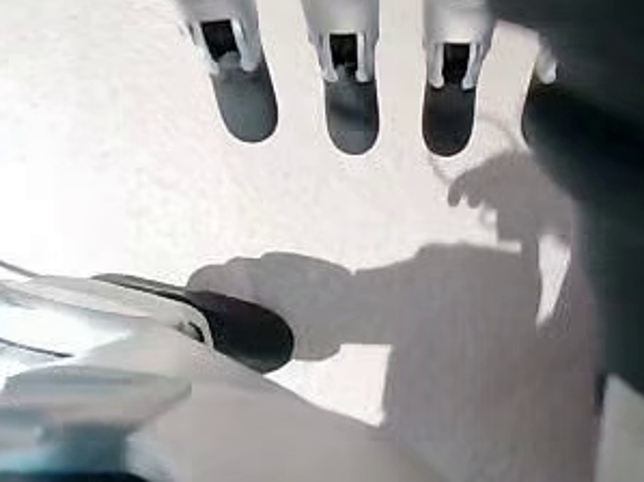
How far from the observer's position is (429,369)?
2.232ft

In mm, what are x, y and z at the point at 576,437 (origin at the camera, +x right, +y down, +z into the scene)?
(282, 217, 693)

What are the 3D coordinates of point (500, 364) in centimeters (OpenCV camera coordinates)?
(19.3, 13.3, 68.9)

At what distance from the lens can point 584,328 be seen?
701mm

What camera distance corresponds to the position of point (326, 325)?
0.68 m

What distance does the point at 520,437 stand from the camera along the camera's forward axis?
0.69 metres

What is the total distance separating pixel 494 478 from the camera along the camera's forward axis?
0.68 m

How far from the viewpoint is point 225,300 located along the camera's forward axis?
0.63 meters

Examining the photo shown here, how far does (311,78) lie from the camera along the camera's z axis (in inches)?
26.54

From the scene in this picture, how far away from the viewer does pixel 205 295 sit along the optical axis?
0.61m

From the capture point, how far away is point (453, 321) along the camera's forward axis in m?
0.69

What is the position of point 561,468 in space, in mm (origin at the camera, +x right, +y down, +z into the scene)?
(264, 250, 690)
